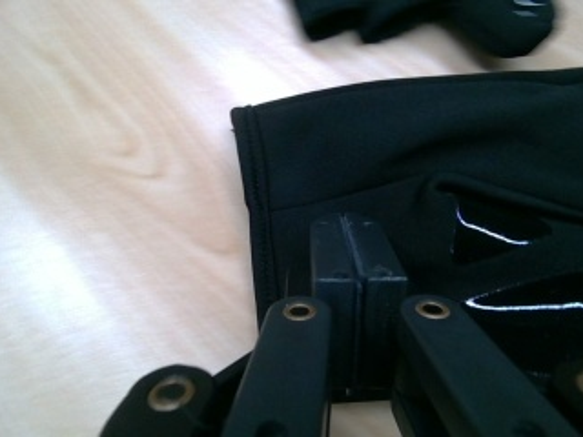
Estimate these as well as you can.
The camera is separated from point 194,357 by 110 mm.
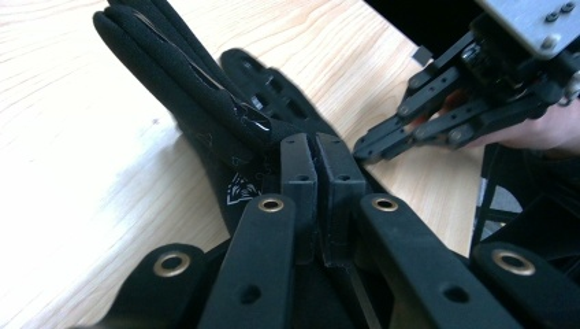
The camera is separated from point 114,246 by 138 mm.
